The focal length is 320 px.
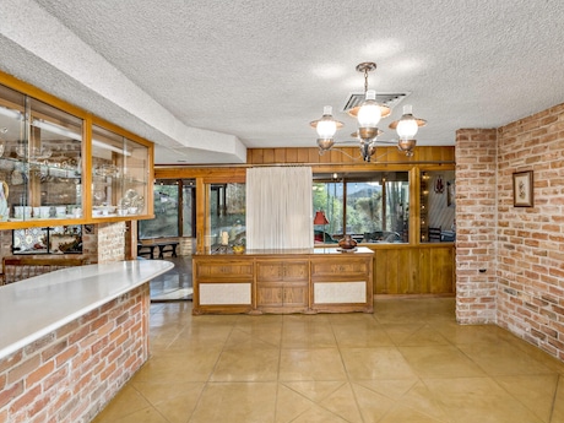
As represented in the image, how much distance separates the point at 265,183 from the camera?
5253mm

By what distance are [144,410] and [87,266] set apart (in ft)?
4.13

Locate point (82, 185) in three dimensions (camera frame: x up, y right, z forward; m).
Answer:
(0.19, -1.42, 2.36)

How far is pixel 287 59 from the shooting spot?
202 cm

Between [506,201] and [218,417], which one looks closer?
[218,417]

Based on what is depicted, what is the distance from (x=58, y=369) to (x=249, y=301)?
8.77ft

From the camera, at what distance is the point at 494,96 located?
2730 millimetres

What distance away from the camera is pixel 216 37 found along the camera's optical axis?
5.78 feet

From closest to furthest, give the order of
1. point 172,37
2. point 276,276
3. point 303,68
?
1. point 172,37
2. point 303,68
3. point 276,276

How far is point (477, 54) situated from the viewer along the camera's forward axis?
6.37 feet

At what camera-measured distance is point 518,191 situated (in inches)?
140

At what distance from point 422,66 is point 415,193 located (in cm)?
333

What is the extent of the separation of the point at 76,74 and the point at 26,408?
6.08 feet

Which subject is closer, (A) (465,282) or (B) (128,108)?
(B) (128,108)

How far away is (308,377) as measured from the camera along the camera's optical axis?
2889mm

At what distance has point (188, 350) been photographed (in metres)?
3.50

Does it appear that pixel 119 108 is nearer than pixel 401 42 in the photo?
No

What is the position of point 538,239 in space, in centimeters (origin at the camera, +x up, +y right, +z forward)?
(-29, 267, 329)

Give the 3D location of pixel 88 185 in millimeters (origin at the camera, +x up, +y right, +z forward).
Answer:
(191, -1397, 2391)

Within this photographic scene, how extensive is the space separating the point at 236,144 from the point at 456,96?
8.79ft

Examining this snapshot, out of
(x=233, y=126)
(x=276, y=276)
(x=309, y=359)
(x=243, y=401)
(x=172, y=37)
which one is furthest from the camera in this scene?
(x=276, y=276)

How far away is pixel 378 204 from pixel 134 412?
443cm

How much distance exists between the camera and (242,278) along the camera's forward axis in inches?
181
